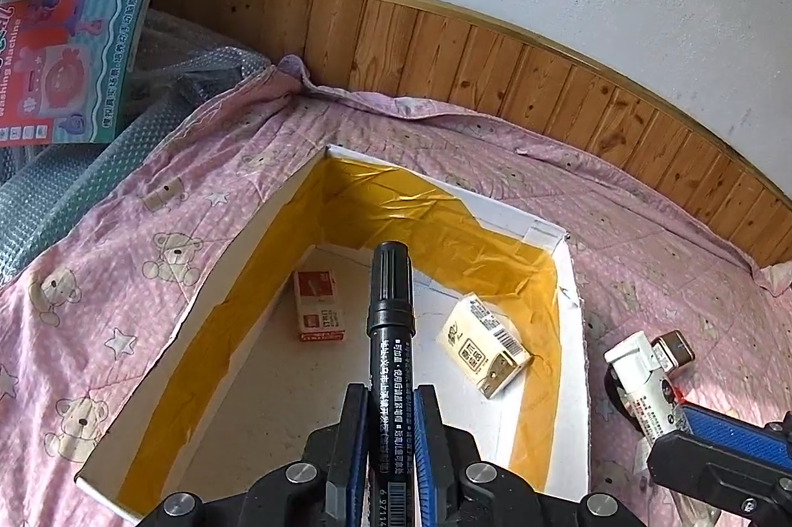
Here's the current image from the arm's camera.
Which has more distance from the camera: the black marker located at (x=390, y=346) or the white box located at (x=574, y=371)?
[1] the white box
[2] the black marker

1

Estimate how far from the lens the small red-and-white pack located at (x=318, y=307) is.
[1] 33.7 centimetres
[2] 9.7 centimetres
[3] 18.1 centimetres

1

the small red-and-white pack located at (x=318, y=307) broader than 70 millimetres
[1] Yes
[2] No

2

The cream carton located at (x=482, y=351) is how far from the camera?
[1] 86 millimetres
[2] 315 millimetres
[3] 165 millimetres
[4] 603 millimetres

2

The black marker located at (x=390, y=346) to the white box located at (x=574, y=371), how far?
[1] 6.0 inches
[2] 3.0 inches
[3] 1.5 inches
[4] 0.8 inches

1

